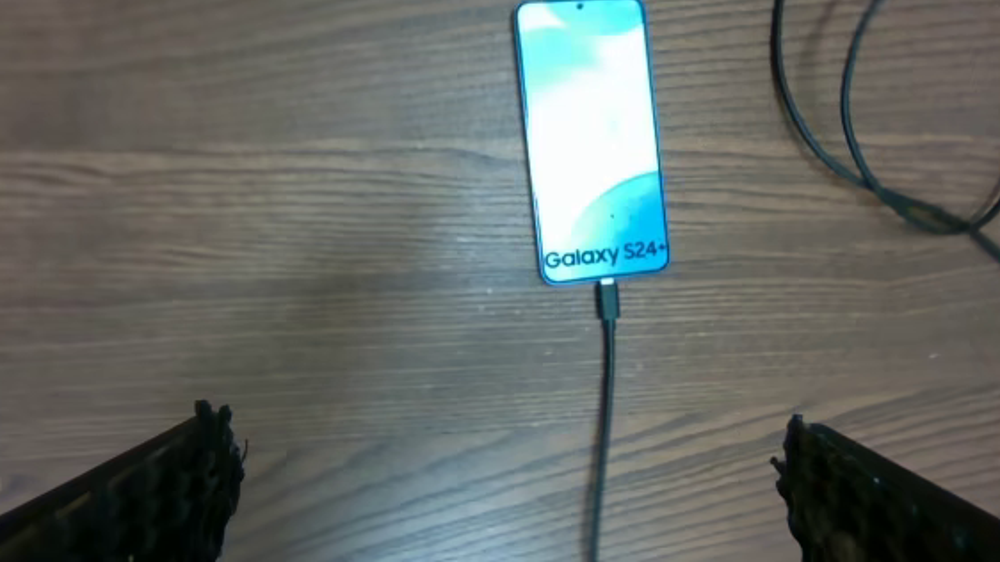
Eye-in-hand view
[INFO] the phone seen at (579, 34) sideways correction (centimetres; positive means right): 3.6
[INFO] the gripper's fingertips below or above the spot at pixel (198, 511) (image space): above
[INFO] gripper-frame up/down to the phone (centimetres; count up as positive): 3.5
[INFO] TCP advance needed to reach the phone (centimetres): 27.0
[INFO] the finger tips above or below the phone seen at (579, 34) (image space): below
